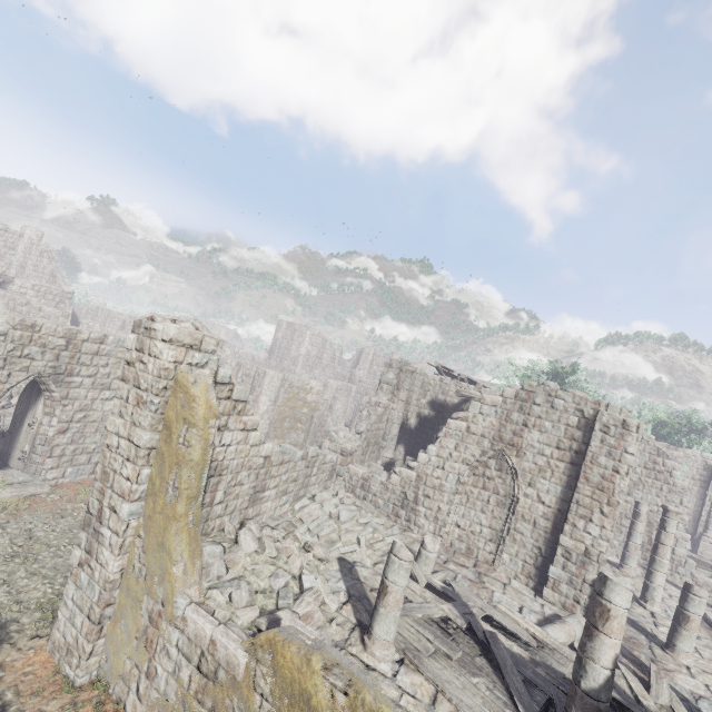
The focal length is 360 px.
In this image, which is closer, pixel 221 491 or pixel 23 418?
pixel 221 491

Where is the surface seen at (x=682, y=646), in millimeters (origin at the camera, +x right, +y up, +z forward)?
(9638, -8587, 10508)

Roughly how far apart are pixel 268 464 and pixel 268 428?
47.7ft

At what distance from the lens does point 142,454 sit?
23.4ft

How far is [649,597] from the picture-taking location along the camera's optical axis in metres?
13.6

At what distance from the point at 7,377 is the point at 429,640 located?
1550 centimetres

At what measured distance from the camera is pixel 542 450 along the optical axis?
12898mm

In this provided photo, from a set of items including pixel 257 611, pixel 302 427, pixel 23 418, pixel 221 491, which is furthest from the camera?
pixel 302 427

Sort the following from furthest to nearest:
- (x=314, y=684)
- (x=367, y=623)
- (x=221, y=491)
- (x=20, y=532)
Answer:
(x=20, y=532), (x=221, y=491), (x=367, y=623), (x=314, y=684)

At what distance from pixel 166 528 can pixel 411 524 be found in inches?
396

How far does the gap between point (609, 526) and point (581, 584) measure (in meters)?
2.06

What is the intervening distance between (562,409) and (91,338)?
60.2 ft

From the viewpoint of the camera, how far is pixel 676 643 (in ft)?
34.8

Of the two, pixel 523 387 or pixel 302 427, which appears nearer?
pixel 523 387

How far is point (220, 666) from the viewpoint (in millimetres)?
5879

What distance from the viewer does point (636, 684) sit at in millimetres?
8477

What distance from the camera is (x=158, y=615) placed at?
6723 millimetres

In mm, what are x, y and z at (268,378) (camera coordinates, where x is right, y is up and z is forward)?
(-5899, -1541, 24047)

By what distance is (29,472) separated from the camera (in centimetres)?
1374

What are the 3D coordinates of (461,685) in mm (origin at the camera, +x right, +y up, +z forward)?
(2123, -6660, 7188)

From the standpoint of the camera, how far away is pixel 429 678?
7.19m

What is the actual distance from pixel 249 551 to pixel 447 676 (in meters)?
5.09
